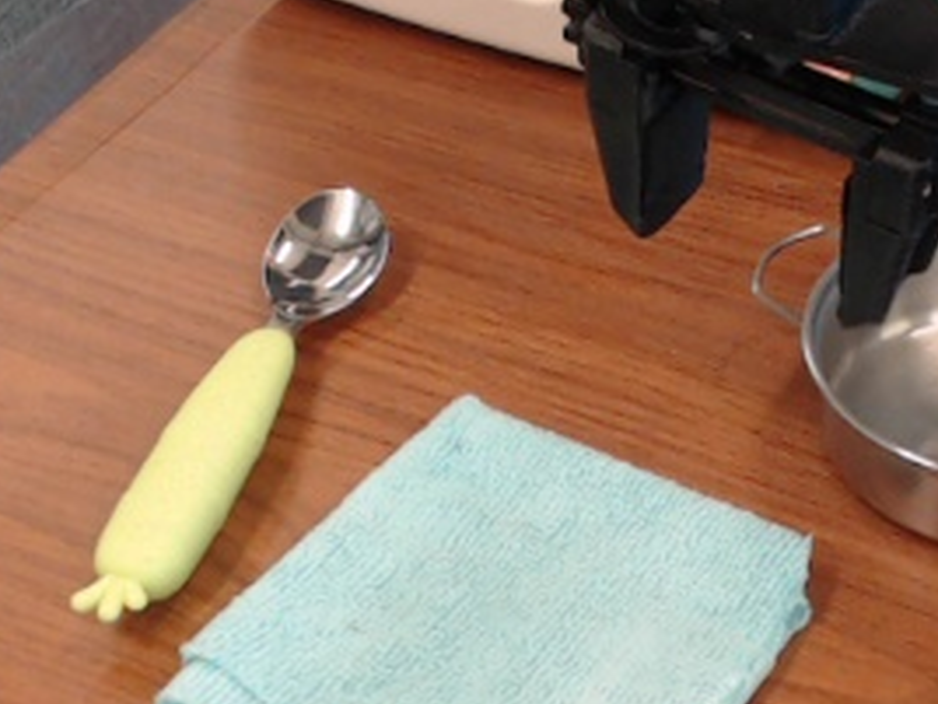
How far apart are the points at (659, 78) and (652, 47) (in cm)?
0.6
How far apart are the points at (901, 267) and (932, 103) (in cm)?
3.4
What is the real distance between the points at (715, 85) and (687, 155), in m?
0.034
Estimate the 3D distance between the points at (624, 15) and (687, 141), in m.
0.039
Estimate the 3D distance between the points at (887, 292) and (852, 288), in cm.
0.8
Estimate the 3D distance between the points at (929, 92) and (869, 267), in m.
0.044
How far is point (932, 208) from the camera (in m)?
0.423
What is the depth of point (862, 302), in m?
0.443
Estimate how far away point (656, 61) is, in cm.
43.5
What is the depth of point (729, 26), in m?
0.410
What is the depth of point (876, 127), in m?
0.419
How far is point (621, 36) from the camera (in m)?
0.430
